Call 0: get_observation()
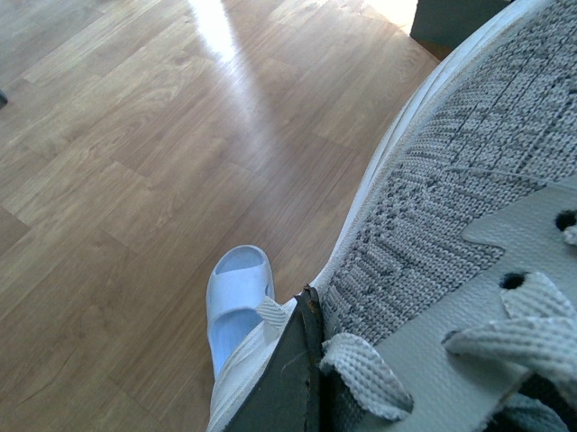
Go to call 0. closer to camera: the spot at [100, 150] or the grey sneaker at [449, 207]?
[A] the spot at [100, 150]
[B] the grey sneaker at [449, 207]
B
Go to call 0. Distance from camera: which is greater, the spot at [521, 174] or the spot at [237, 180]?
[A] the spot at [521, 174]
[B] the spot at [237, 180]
B
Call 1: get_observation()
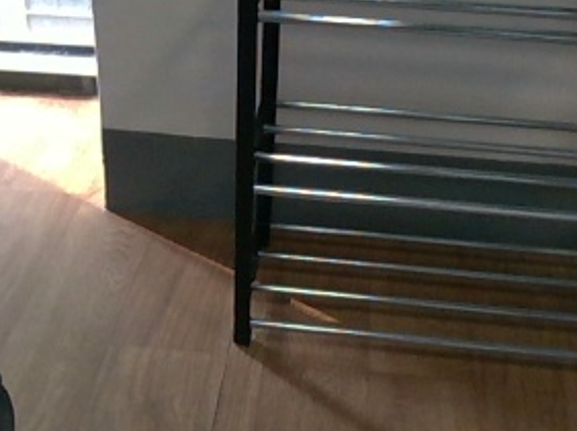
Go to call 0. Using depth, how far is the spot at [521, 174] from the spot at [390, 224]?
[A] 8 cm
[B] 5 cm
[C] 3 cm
C
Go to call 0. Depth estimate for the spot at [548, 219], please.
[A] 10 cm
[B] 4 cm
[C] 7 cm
C
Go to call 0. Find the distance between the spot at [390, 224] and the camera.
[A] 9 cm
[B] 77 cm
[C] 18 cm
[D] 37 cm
A
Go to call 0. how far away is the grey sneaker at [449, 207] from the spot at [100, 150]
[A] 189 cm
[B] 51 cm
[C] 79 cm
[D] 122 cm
C
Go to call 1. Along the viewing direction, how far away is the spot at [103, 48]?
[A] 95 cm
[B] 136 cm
A
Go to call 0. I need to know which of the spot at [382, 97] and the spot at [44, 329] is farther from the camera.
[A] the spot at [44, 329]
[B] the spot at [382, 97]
B
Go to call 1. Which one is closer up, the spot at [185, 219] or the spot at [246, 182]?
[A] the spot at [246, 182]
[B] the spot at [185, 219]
A
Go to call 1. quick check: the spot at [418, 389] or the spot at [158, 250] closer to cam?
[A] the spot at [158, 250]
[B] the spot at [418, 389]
B
